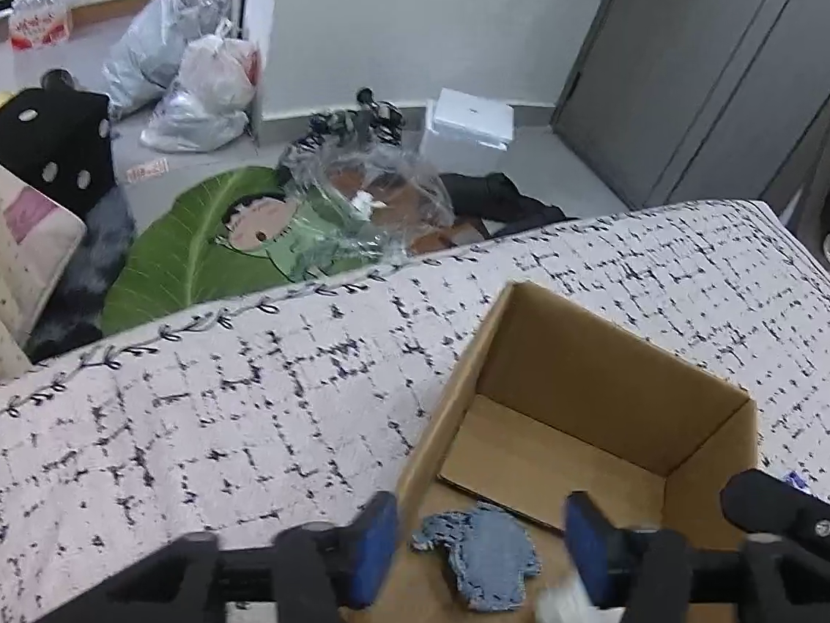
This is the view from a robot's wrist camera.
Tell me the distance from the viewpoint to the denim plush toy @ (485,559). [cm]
Approximately 25 centimeters.
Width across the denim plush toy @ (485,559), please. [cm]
Approximately 6 centimeters.
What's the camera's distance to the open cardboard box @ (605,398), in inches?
Approximately 12 inches.
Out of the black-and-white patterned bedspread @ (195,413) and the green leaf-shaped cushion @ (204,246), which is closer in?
The black-and-white patterned bedspread.
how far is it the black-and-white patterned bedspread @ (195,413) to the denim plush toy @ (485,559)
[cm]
Approximately 17 centimeters.
